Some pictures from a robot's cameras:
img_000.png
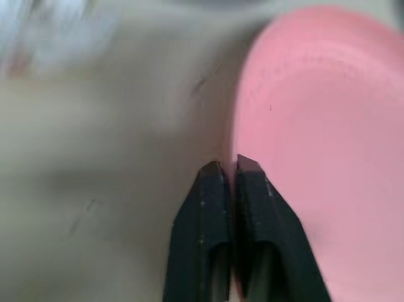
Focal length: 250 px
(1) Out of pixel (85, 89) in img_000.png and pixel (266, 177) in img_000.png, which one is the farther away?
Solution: Probably pixel (85, 89) in img_000.png.
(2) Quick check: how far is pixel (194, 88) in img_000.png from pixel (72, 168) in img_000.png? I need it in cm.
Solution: They're about 6.8 cm apart.
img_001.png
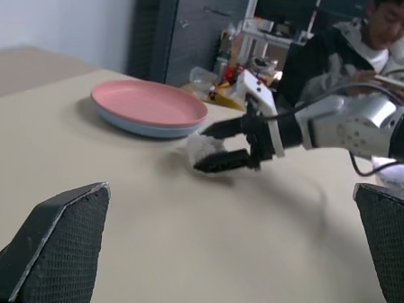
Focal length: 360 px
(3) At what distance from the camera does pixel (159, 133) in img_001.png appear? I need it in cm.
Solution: Maybe 52.7 cm.
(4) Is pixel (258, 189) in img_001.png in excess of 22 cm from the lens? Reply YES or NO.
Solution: YES.
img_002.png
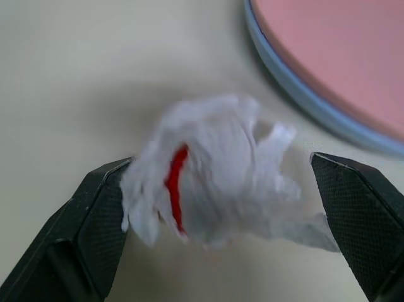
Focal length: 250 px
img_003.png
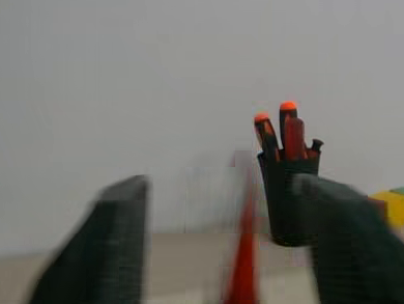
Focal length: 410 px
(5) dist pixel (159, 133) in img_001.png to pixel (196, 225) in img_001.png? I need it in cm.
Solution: They're about 19.8 cm apart.
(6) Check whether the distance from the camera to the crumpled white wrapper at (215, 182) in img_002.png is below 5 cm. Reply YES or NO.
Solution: NO.
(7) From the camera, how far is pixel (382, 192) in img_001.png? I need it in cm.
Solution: Approximately 8.9 cm.
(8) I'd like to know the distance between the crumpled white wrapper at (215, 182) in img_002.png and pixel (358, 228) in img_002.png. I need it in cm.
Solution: Roughly 4.3 cm.
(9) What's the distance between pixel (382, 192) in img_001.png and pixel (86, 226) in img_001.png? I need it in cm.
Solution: roughly 7.3 cm
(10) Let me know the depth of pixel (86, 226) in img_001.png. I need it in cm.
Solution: Pixel (86, 226) in img_001.png sits about 8.4 cm away.
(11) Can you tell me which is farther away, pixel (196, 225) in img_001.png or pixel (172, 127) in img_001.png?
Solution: Probably pixel (172, 127) in img_001.png.
